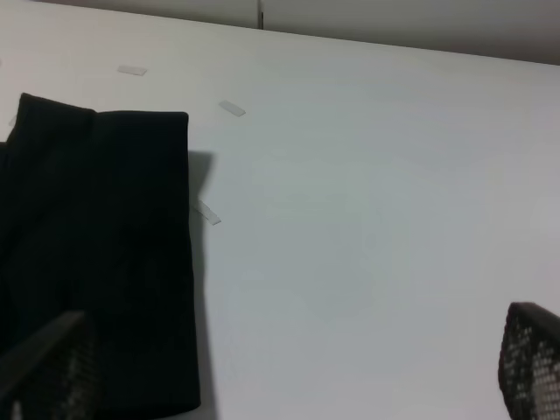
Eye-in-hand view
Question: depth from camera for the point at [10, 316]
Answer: 14.4 inches

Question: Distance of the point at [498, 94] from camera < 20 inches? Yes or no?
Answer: no

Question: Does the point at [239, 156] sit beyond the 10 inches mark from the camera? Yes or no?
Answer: yes

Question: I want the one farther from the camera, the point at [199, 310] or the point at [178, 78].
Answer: the point at [178, 78]

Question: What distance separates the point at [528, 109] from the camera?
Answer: 23.6 inches

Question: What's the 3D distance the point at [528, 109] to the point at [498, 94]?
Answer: 1.5 inches

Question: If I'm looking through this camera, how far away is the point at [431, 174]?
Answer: 20.5 inches

